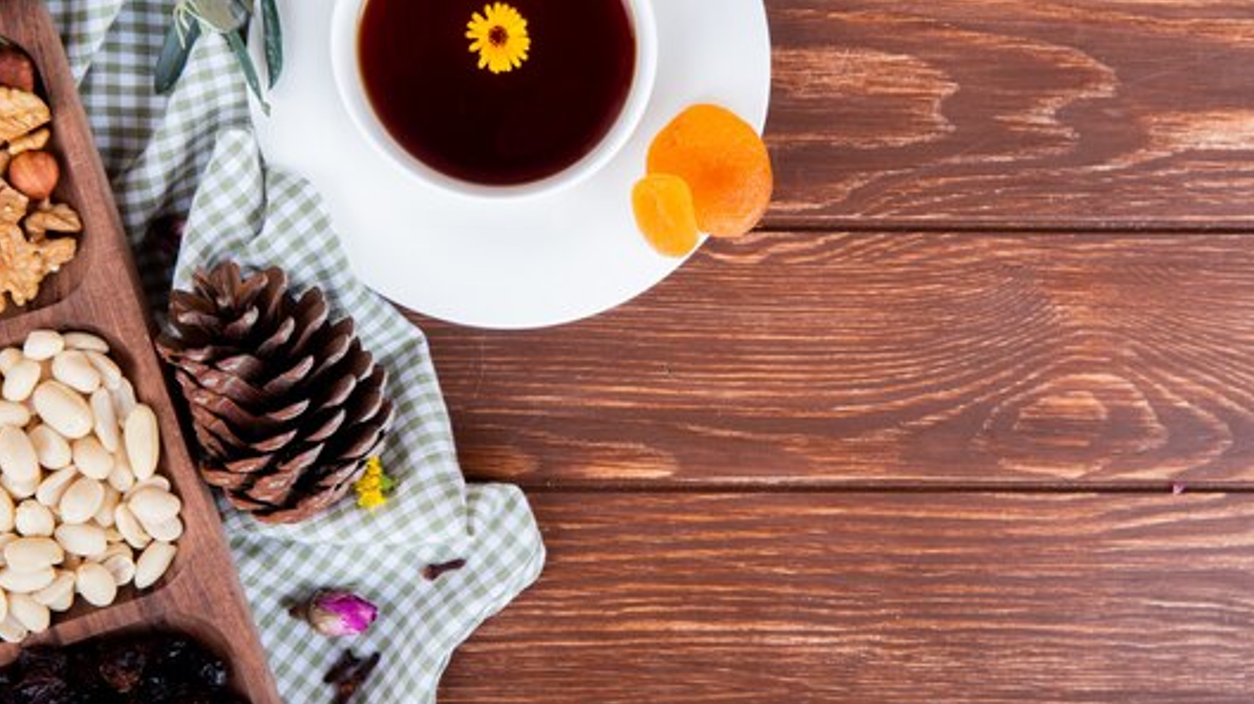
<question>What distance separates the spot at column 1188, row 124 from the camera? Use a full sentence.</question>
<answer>The spot at column 1188, row 124 has a depth from the camera of 0.719 m.</answer>
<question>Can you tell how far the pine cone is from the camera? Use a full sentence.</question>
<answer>The camera's distance to the pine cone comes out to 0.650 m.</answer>
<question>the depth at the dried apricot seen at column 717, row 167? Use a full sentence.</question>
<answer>From where the picture was taken, the dried apricot seen at column 717, row 167 is about 0.654 m away.</answer>
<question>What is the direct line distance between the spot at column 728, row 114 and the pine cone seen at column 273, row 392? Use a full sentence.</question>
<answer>The actual distance between the spot at column 728, row 114 and the pine cone seen at column 273, row 392 is close to 0.153 m.</answer>
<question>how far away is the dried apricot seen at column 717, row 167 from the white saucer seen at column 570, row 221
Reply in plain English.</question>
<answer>Straight-line distance, the white saucer seen at column 570, row 221 to the dried apricot seen at column 717, row 167: 0.048 m.</answer>
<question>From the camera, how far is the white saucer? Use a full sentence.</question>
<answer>Along the camera's viewing axis, the white saucer is 0.669 m out.</answer>
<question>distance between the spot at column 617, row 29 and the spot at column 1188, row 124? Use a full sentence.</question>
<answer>The distance from the spot at column 617, row 29 to the spot at column 1188, row 124 is 0.190 m.</answer>
